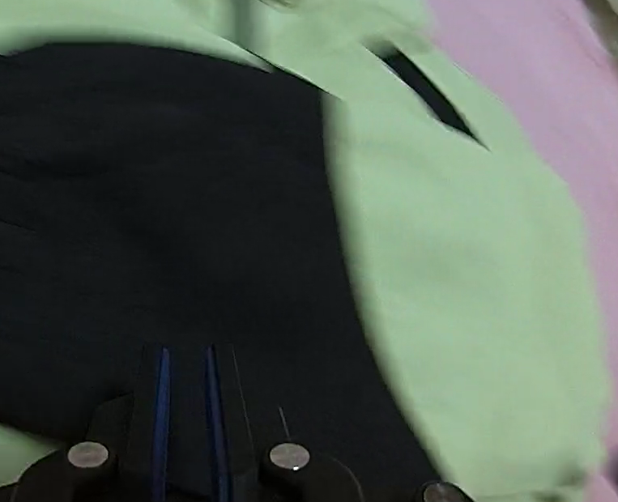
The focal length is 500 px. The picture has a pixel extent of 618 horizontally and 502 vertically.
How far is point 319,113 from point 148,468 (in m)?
0.166

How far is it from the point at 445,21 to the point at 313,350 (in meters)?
0.265

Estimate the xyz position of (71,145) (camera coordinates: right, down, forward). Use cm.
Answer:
(-7.3, -3.4, 14.2)

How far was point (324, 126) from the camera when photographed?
206mm

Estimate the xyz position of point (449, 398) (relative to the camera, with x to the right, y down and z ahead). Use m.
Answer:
(0.060, 0.059, 0.194)

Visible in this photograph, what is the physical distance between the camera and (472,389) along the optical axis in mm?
203

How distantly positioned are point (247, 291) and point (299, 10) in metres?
0.146

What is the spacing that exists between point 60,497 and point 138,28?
168mm

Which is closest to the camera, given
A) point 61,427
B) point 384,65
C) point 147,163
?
point 61,427

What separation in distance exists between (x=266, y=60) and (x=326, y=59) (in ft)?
0.111

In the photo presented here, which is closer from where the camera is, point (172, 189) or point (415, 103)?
point (172, 189)

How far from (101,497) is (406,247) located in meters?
0.163

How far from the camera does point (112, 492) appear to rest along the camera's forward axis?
6.6 centimetres

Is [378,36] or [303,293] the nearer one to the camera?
[303,293]

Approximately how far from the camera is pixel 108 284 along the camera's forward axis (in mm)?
138

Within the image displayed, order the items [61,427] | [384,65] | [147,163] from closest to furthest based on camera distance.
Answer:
[61,427] → [147,163] → [384,65]

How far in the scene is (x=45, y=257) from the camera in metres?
0.130

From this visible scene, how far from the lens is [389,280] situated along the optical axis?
0.643 feet

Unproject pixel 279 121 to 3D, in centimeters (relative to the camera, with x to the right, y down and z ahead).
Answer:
(-1.1, -5.0, 19.2)

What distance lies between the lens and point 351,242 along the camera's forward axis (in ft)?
0.629

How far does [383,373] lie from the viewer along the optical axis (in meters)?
0.179

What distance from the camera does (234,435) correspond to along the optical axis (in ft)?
0.283
